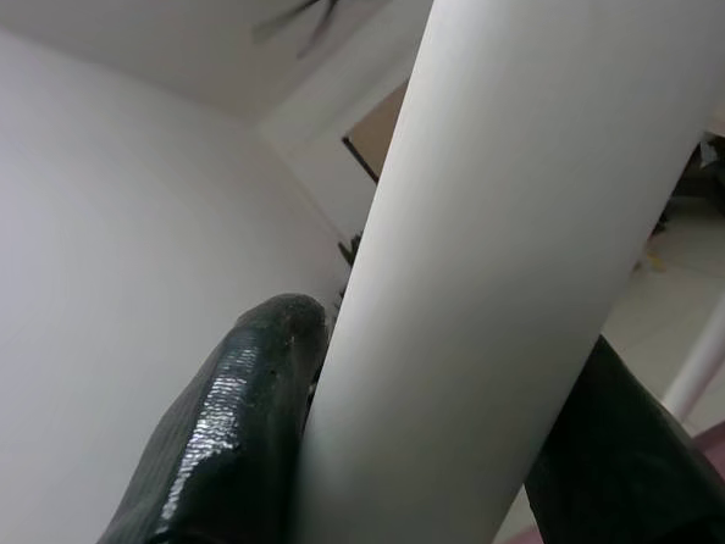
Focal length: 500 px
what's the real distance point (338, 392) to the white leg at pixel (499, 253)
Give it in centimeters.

2.7 cm.

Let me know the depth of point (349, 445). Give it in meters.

0.064 m.

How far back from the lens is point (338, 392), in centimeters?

6.4 cm.

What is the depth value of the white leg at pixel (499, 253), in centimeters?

5.7 cm.

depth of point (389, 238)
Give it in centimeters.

6.0 cm.

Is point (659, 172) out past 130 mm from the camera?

No.

